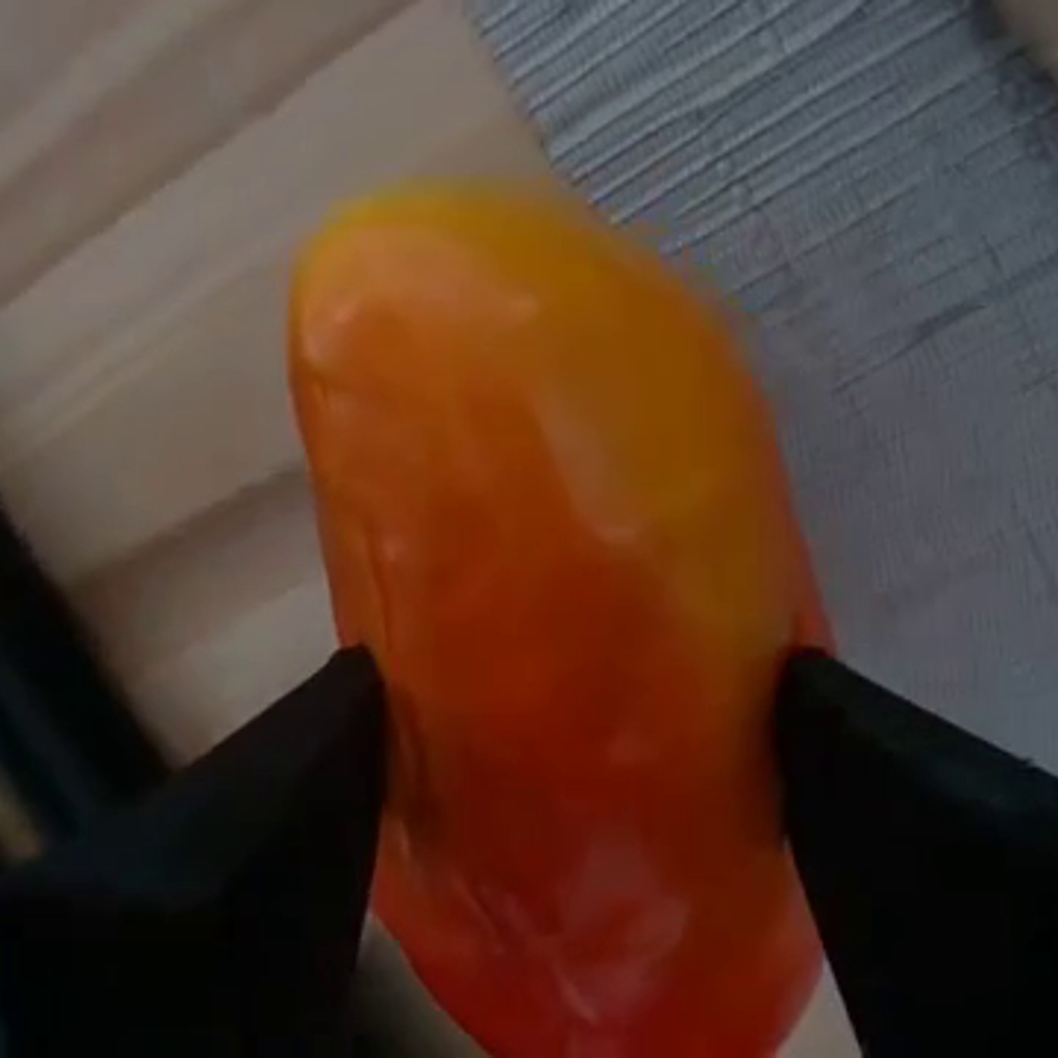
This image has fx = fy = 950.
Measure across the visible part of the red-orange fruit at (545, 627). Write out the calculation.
True size ~ 4.9 cm
Edges: (375, 655), (811, 586)
Size in the image = sqrt((811 - 375)**2 + (655 - 586)**2) = 441 px
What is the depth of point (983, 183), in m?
0.12
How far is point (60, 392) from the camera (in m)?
0.18
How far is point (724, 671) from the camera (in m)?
0.10
